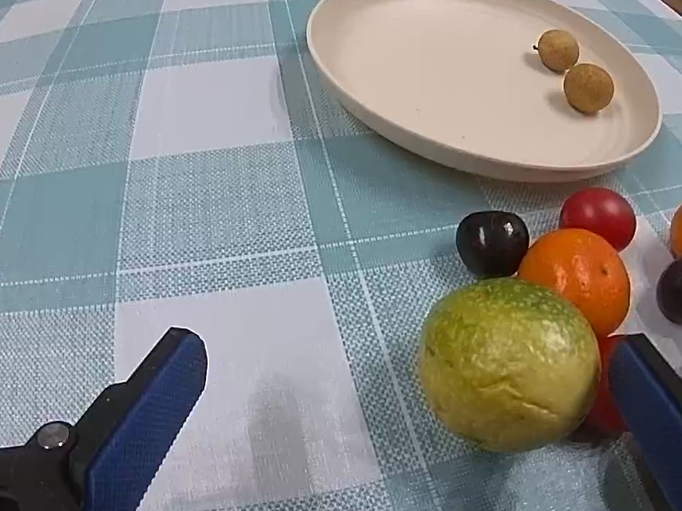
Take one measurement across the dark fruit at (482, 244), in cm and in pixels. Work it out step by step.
Physical size ≈ 3.0 cm
Opposite edges: (456, 244), (528, 244)
Size in pixels = 528 - 456 = 72 px
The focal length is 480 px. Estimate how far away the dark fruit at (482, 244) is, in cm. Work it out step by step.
Distance from the camera = focal length × physical size / size in pixels = 480 × 3.0 / 72 = 20.0 cm
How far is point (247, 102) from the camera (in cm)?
26.3
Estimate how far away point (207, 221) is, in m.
0.20
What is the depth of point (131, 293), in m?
0.17
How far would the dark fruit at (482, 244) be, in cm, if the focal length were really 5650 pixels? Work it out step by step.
Distance from the camera = focal length × physical size / size in pixels = 5650 × 3.0 / 72 = 235.4 cm
